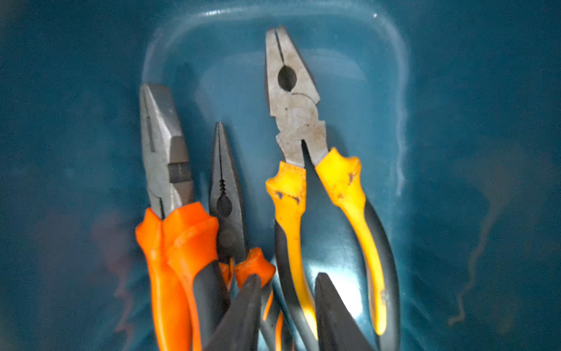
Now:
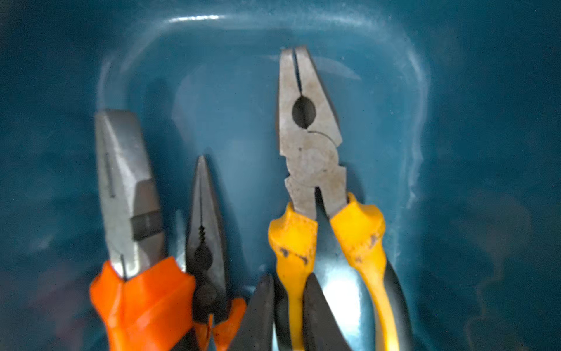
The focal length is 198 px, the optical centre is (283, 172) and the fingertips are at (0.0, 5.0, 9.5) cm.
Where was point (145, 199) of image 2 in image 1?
[178, 151]
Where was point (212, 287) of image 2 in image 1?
[232, 231]
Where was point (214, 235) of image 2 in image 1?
[232, 186]
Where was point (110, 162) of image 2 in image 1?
[151, 123]
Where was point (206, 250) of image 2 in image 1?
[226, 199]
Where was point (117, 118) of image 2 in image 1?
[156, 89]
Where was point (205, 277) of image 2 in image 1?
[226, 223]
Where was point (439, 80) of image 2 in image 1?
[415, 46]
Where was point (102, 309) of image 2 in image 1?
[145, 245]
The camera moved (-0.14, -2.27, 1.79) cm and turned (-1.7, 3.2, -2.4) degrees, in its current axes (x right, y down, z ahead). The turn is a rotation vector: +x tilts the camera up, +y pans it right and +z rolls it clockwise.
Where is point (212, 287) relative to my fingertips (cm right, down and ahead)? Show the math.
Same point in image 1: (232, 231)
Lens distortion: small
Without the rotation = (232, 231) rotated by (1.7, -3.2, 2.4) degrees = (218, 223)
Disparity in y = 223 - 287 = -64 px
Pixels from centre = 223 - 172 = 51 px
Depth = (focal length * move down - pixels from centre * move ahead) / disparity = (198 * (-2.27) - 51 * 1.79) / (-64) = (-449.46 - 91.29) / (-64) = -540.75 / (-64) = 8.4 cm
Right of the camera ≈ -3.0 cm
Down from the camera ≈ 4.6 cm
Offset = (right, down, depth) - fingertips = (-3.0, 4.6, 8.4) - (0.0, 5.0, 9.5) = (-3.0, -0.4, -1.1) cm
Would the fingertips close on that exact spot? maybe
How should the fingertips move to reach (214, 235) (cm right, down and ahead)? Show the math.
Same point in image 1: (232, 186)
Lens distortion: small
Without the rotation = (232, 186) rotated by (1.7, -3.2, 2.4) degrees = (220, 178)
Disparity in y = 178 - 235 = -57 px
Pixels from centre = 178 - 172 = 6 px
Depth = (focal length * move down - pixels from centre * move ahead) / disparity = (198 * (-2.27) - 6 * 1.79) / (-57) = (-449.46 - 10.74) / (-57) = -460.2 / (-57) = 8.1 cm
Right of the camera ≈ -2.8 cm
Down from the camera ≈ 2.4 cm
Offset = (right, down, depth) - fingertips = (-2.8, 2.4, 8.1) - (0.0, 5.0, 9.5) = (-2.8, -2.6, -1.4) cm
Would the fingertips close on that exact spot? no
